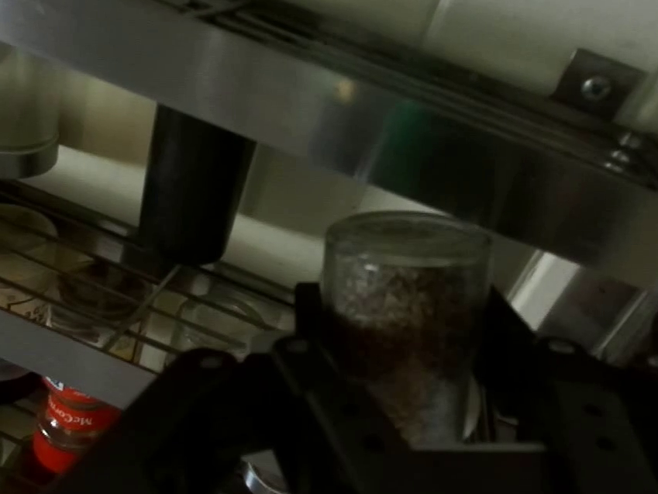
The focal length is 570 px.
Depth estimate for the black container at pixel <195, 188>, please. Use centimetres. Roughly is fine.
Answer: 21
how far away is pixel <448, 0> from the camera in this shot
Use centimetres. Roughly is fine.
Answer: 21
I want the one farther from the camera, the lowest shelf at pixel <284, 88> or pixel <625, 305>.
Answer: pixel <625, 305>
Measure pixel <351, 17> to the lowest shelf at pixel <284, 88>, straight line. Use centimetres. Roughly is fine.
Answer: 9
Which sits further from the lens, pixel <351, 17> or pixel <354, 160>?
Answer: pixel <351, 17>
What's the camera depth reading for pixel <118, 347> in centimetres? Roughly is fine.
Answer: 23
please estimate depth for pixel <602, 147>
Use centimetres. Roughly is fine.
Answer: 21
